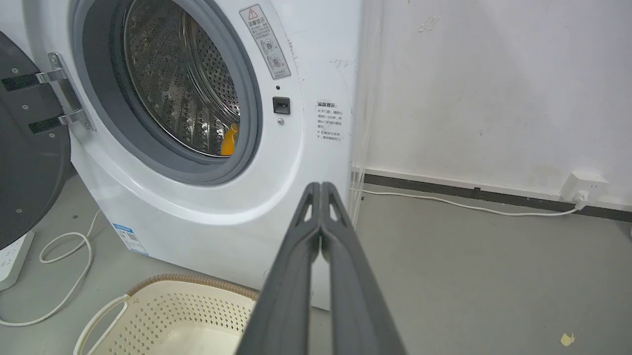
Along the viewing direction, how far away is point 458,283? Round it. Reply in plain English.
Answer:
The distance from the camera to point 458,283 is 61 cm.
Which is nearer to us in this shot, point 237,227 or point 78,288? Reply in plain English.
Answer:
Of point 237,227 and point 78,288, the lower depth value goes to point 237,227.
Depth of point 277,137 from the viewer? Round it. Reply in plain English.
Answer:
The estimated depth of point 277,137 from the camera is 34 cm.
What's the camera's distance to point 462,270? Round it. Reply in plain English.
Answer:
Along the camera's viewing axis, point 462,270 is 64 cm out.
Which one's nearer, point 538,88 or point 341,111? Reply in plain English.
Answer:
The nearer to the camera, of point 538,88 and point 341,111, is point 341,111.
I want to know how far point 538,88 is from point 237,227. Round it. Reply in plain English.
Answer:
Point 237,227 lies at a distance from point 538,88 of about 85 cm.
